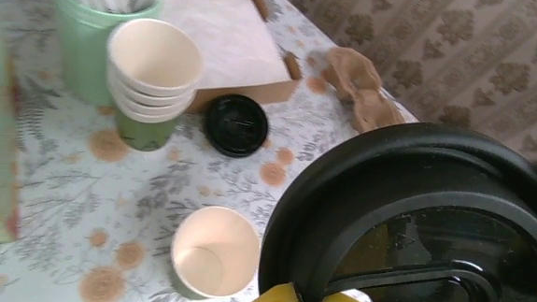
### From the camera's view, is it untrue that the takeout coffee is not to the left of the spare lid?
no

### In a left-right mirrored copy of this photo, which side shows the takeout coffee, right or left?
left

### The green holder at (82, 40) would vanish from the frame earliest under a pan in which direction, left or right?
right

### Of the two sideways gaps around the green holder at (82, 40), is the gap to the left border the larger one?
no

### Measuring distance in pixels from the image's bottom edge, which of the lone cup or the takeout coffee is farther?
the takeout coffee

